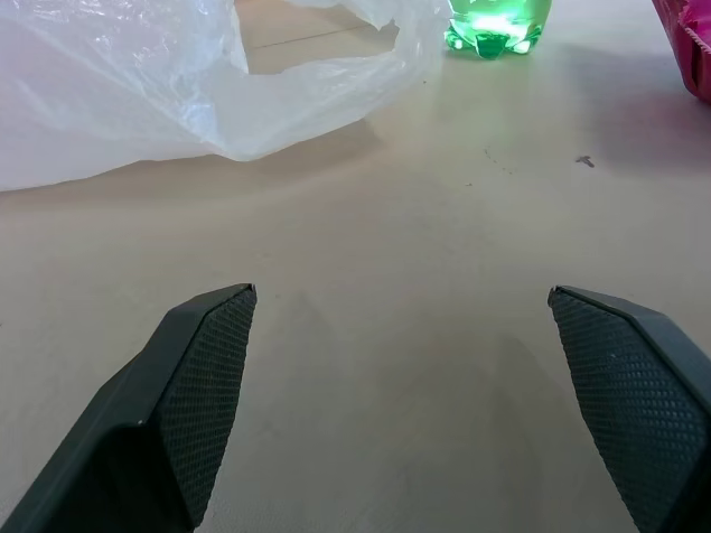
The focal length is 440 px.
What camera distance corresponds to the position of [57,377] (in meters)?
0.109

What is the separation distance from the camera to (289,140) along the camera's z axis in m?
0.167

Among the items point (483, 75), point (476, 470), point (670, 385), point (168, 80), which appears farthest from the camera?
point (483, 75)

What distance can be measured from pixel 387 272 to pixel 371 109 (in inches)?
3.23

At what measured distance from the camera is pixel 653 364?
0.066 m

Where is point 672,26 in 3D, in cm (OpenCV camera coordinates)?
(13.7, -10.4, 18.8)

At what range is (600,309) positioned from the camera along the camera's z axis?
0.267 feet

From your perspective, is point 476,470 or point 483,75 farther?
point 483,75

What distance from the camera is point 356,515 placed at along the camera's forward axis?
0.086m

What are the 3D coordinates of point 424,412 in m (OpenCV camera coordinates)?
(0.016, 0.033, 0.100)

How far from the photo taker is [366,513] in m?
0.086

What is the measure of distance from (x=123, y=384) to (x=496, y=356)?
0.081 metres

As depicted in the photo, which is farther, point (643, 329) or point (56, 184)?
point (56, 184)

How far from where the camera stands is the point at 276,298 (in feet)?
0.410

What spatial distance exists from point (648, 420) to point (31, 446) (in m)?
0.122

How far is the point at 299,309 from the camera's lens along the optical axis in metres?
0.122

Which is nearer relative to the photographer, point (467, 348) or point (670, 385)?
point (670, 385)

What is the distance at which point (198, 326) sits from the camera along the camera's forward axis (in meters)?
0.073

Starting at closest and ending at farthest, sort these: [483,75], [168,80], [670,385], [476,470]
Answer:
[670,385] < [476,470] < [168,80] < [483,75]

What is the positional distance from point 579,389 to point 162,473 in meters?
0.076

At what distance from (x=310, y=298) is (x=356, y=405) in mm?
35

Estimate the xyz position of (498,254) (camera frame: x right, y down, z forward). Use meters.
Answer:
(0.044, -0.004, 0.134)
